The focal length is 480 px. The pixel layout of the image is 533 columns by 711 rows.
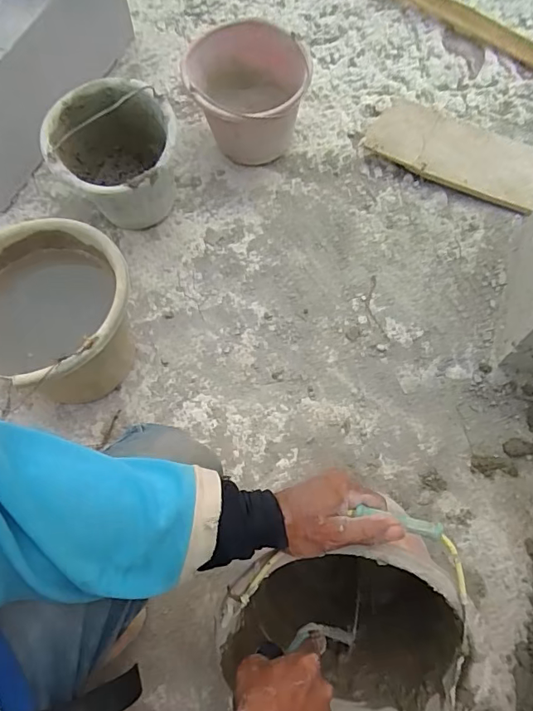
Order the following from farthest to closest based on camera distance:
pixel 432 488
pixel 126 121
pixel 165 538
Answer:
1. pixel 126 121
2. pixel 432 488
3. pixel 165 538

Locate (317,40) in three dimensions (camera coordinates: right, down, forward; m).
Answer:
(0.122, -0.758, 1.269)

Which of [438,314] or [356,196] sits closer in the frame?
[438,314]

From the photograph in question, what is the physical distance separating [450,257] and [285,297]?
327mm

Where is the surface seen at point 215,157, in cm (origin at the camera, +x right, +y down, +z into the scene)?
(-10.8, -40.8, 106.1)

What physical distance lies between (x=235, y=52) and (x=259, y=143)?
0.623 feet

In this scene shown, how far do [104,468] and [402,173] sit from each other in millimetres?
888

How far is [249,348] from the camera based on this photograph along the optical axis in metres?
0.865

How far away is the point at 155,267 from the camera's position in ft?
3.077

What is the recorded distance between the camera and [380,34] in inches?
49.54

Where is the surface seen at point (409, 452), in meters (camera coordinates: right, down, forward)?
(0.232, 0.162, 0.767)

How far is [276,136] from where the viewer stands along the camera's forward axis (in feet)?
3.213

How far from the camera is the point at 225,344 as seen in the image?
2.853 feet

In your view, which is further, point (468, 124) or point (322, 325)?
point (468, 124)

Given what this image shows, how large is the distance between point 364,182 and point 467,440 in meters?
0.571

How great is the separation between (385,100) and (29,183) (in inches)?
31.17

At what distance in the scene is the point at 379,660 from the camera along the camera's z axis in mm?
560

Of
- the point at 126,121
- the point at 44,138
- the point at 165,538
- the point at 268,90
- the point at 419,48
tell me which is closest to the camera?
the point at 165,538

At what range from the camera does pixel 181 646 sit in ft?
2.077

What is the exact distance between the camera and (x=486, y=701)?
598 millimetres

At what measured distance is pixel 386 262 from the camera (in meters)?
0.945

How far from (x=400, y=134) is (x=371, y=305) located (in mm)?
413
